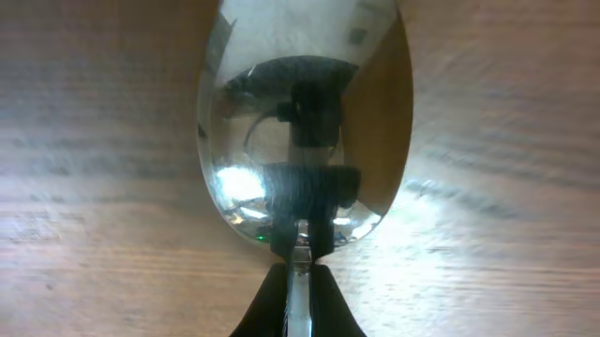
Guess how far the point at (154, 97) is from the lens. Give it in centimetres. approx. 7.6 cm
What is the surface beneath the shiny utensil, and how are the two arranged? The spoon is above a brown, wood-like surface.
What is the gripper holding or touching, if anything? A metal spoon, by its handle
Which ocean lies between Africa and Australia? The Indian Ocean
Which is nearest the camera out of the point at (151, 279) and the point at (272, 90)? the point at (272, 90)
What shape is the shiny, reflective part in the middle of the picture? Oval
